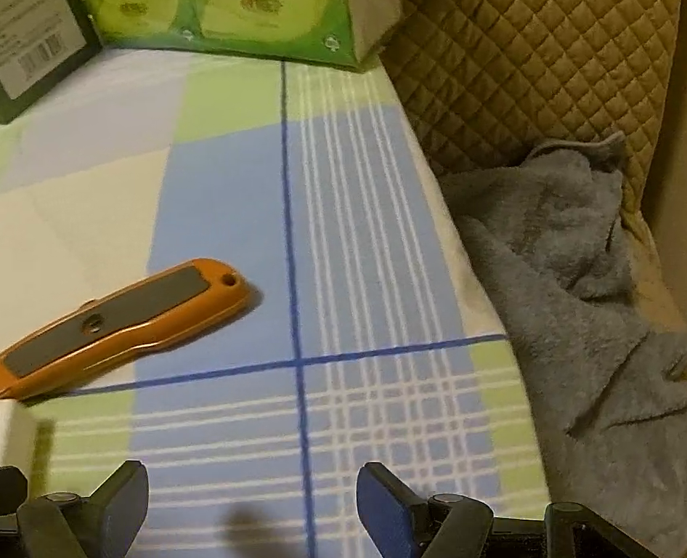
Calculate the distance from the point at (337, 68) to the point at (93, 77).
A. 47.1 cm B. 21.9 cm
B
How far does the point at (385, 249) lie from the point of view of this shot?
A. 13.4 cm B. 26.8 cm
B
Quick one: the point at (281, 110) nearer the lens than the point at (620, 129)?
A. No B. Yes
B
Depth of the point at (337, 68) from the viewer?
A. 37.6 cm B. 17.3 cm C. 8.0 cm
A
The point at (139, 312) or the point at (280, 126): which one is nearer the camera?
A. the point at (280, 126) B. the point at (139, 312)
B
